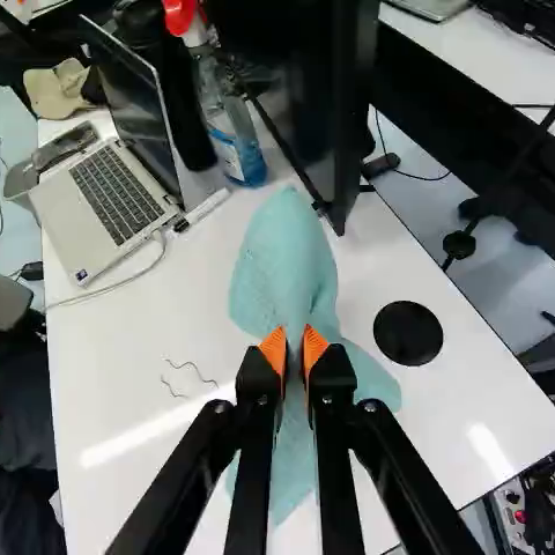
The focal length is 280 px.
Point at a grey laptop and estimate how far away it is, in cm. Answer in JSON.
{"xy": [102, 205], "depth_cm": 52.6}
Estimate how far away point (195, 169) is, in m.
0.545
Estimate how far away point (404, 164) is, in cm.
148.6
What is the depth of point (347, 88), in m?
0.228
